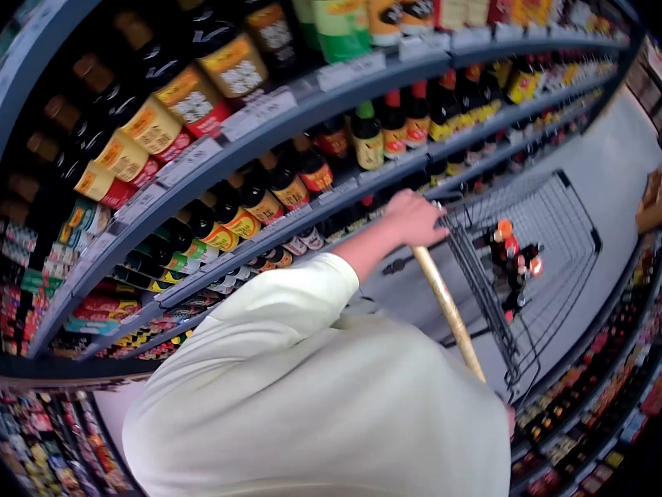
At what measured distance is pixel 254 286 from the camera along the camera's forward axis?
28.9 cm

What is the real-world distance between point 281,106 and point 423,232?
29.3cm

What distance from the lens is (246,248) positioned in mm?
630

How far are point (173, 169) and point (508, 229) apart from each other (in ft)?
3.346

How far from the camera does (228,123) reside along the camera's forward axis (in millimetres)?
277

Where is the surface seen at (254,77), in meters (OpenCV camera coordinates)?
(-0.090, -0.202, 0.240)

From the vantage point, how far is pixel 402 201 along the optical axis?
417mm

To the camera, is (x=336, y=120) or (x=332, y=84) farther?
(x=336, y=120)

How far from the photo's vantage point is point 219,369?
0.154m

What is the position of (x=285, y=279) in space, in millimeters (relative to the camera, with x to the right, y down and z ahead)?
(-57, 39, 311)

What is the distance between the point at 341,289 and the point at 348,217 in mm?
480

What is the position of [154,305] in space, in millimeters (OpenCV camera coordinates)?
(-564, 185, 654)

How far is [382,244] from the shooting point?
0.384 metres

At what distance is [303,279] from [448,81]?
1.673 feet

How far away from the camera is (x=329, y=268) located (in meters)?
0.339

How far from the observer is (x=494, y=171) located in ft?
3.592

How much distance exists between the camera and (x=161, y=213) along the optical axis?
13.36 inches

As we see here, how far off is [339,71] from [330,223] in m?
0.542

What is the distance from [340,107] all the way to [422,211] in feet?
0.705
